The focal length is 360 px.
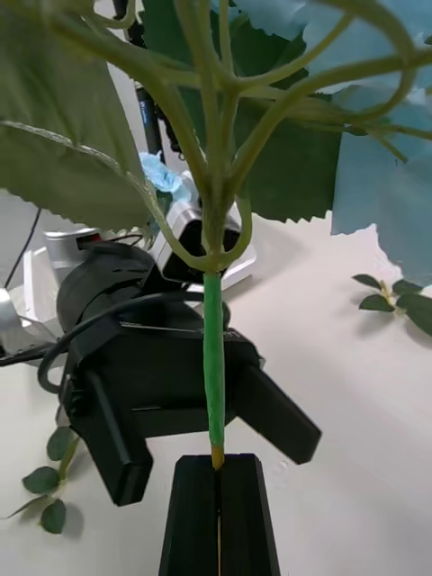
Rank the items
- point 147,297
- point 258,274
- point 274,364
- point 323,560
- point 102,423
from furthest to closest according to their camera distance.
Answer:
point 258,274
point 274,364
point 323,560
point 147,297
point 102,423

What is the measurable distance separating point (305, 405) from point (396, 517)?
0.13m

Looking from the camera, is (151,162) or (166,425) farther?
(151,162)

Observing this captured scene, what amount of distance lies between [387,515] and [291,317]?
0.863ft

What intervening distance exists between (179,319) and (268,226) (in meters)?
0.54

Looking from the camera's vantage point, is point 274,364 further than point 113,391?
Yes

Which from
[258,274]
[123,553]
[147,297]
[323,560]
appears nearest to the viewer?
[147,297]

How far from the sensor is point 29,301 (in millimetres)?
540

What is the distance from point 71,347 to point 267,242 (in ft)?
1.76

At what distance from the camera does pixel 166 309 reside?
0.688ft

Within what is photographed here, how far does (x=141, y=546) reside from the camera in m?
0.35

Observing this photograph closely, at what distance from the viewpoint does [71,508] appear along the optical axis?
400 millimetres

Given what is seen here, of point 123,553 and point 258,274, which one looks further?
point 258,274

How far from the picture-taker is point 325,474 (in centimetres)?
34.9

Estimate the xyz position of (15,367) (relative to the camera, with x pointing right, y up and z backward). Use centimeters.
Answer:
(-34.5, -13.8, -61.8)

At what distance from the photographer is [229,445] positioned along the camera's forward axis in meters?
0.40

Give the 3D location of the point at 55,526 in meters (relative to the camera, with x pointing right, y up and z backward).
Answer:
(-0.165, -0.251, -0.369)

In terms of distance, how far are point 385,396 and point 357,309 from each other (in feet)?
0.45

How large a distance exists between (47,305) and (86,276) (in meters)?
0.38

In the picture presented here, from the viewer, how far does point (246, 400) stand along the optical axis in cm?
21.3

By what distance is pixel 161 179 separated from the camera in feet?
1.99

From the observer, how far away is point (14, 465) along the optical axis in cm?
46.6

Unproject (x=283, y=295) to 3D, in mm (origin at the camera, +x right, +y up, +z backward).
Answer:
(111, -10, -552)
